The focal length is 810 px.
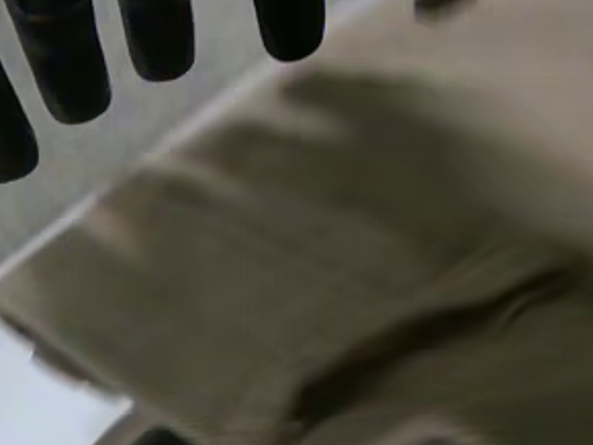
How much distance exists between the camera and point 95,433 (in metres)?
0.275

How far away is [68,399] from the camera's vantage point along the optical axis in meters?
0.313

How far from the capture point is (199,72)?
0.689 m

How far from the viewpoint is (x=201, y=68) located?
69.0cm

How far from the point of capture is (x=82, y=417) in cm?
29.3

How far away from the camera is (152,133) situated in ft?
2.193

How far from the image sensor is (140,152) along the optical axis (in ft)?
2.179
